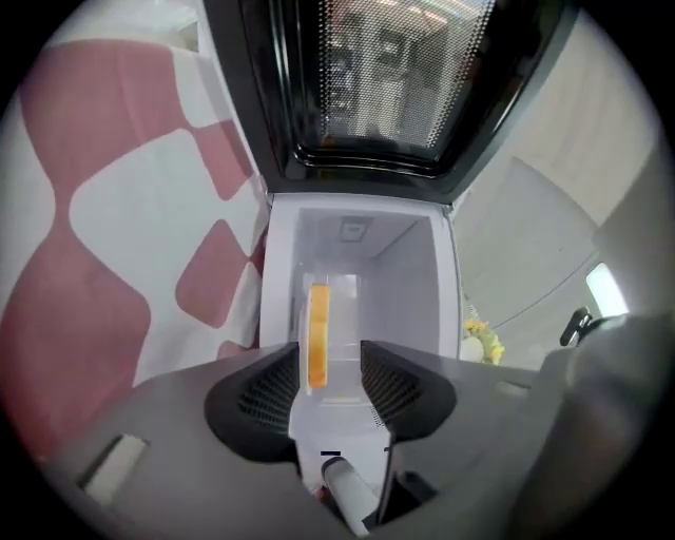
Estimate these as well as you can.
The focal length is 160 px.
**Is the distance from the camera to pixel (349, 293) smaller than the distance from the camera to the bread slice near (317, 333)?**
no

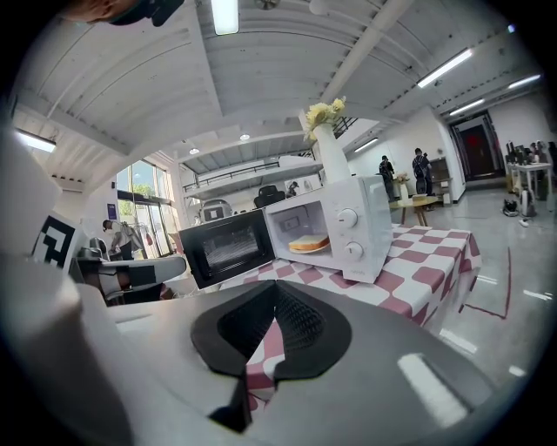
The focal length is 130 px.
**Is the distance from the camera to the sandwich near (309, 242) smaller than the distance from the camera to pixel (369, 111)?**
yes

